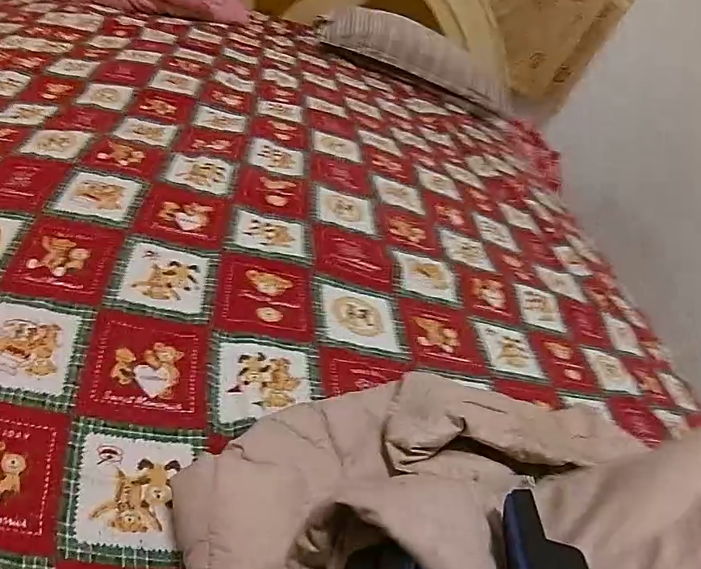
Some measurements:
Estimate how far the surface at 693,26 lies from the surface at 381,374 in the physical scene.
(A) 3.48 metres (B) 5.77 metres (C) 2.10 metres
C

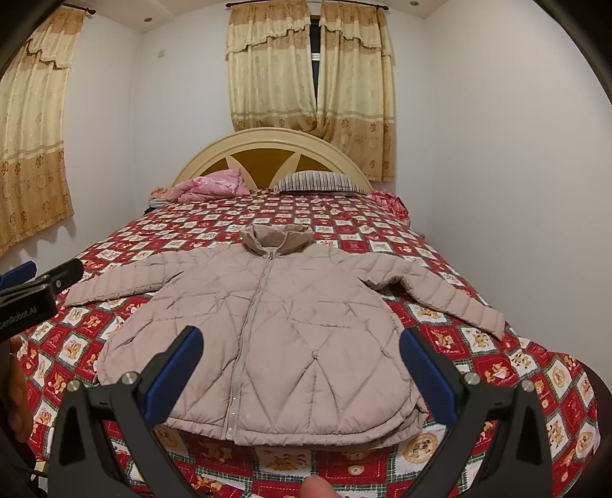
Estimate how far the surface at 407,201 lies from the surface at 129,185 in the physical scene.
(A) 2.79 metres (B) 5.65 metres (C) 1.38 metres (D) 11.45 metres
A

